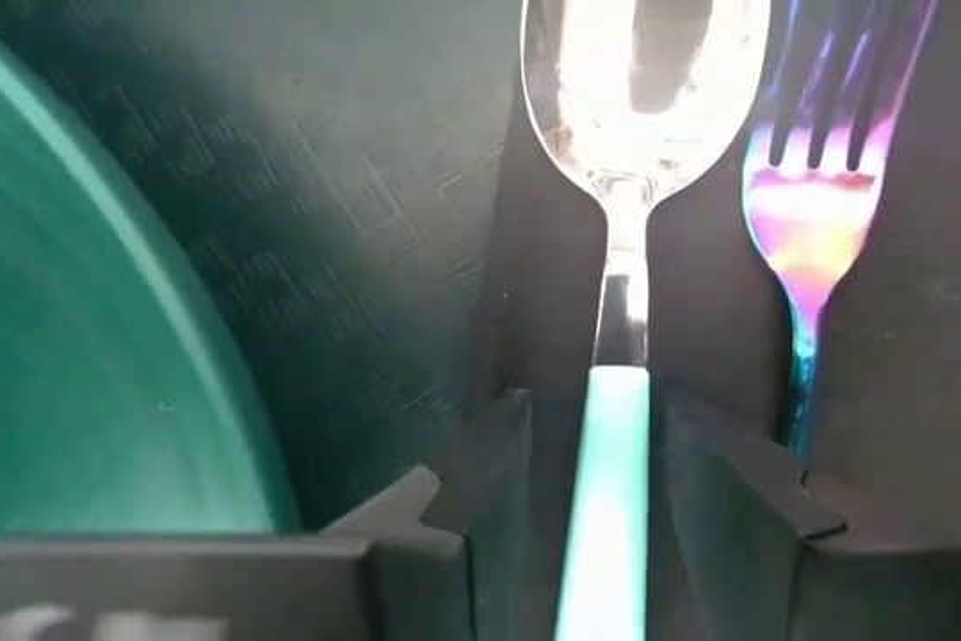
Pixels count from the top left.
Is the fork near 824,127 left or right of the robot hand?
A: left
B: right
-> B
What lateral and vertical jog brings the TCP onto the line toward the spoon near 636,118?
A: right 0.2 in; up 2.1 in
B: right 0.2 in; down 2.1 in
-> A
From the end effector's own viewpoint, up or down to point at the fork near 824,127?
A: down
B: up
-> B
Is the teal handle near 604,570 inside 0.6 in of the manipulator's finger tips?
A: No
B: Yes
-> A
depth from camera for the spoon near 636,118
A: 7.0 in
B: 3.7 in
-> B
